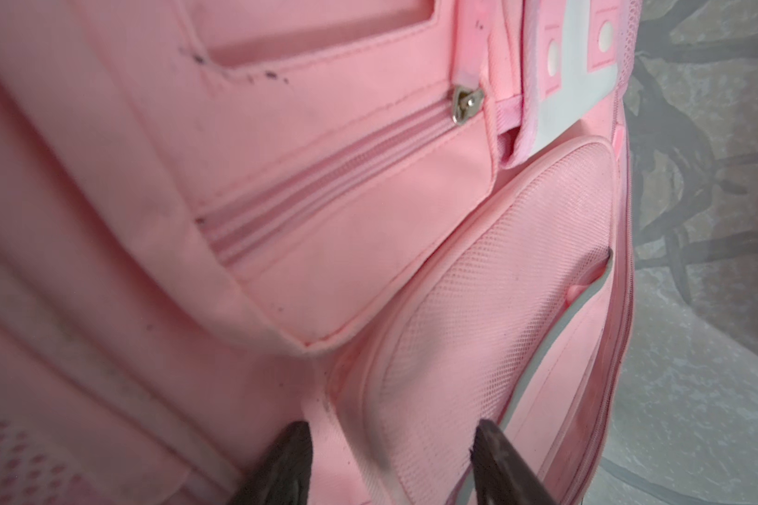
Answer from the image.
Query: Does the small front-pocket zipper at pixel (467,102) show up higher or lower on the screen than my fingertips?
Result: higher
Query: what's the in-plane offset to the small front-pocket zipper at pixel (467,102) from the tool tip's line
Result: right by 2.4 centimeters, up by 8.5 centimeters
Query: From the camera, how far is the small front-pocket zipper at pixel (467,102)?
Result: 9.9 centimeters
